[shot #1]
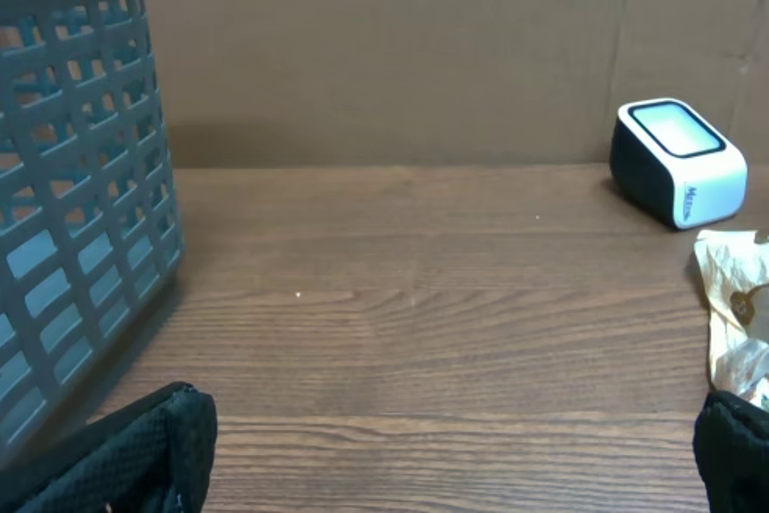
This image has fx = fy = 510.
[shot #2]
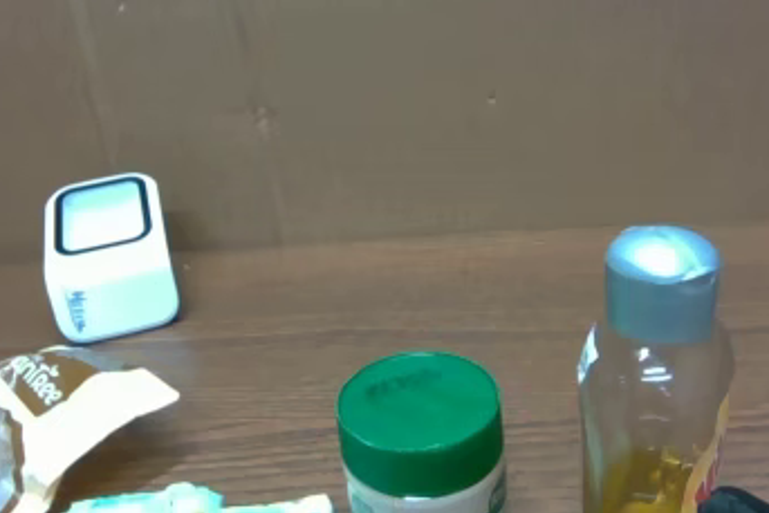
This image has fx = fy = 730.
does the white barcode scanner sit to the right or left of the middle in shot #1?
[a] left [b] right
b
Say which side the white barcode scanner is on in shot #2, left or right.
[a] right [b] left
b
